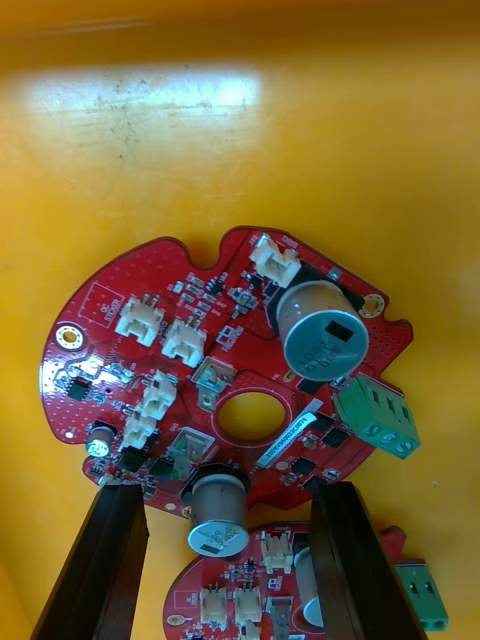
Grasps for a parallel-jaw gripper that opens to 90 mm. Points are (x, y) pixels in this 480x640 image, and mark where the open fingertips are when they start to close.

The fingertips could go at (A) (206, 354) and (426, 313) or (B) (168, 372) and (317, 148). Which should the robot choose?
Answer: A

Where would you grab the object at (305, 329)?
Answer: [[213, 396], [426, 214]]

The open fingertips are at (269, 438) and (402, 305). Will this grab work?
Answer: No

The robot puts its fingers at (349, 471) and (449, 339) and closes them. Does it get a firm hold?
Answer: Yes

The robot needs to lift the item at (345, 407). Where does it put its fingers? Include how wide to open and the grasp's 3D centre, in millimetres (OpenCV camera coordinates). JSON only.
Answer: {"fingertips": [[331, 448], [417, 358]], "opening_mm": 33, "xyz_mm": [36, 24, 98]}

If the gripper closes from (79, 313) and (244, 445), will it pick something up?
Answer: No

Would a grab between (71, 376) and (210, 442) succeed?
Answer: Yes

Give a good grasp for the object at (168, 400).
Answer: [[96, 382], [192, 431]]

